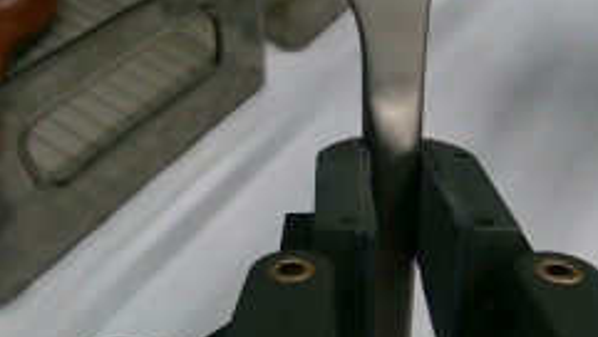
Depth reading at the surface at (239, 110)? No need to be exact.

about 0.25 m

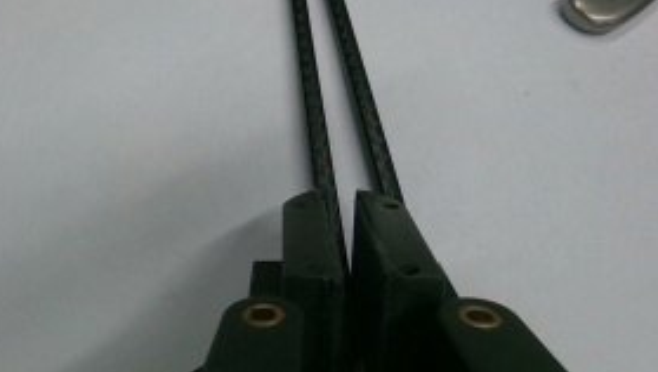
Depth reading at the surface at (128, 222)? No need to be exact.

about 0.11 m

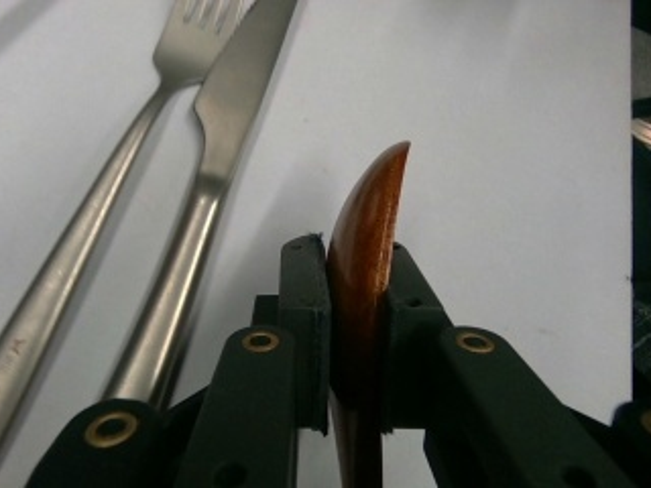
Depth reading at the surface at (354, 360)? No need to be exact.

about 0.08 m

